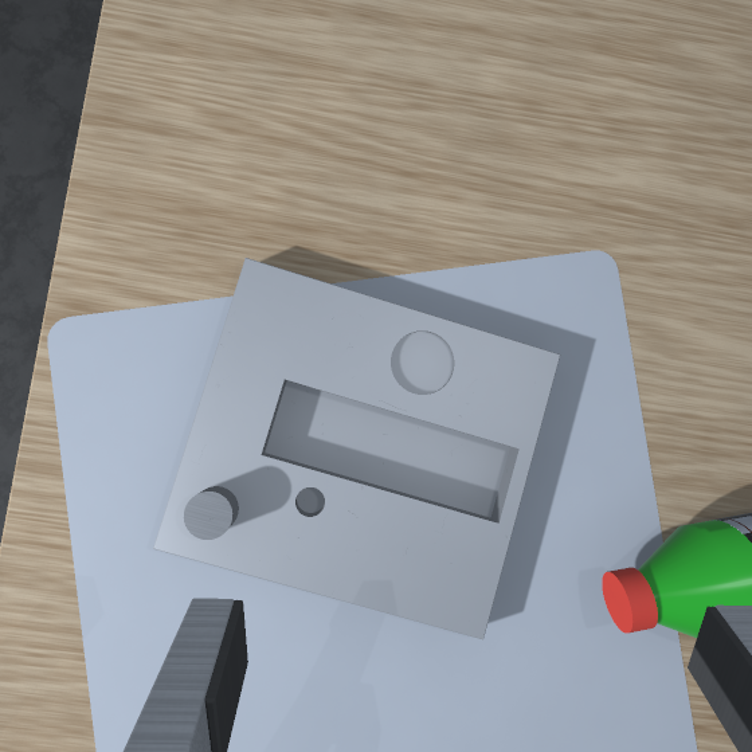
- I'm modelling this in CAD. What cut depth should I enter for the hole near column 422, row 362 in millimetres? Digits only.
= 3
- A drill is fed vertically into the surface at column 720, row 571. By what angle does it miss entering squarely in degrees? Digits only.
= 43
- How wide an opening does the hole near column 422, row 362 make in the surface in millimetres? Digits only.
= 35
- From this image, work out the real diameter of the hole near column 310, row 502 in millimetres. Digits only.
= 16
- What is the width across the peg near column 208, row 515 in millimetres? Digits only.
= 23
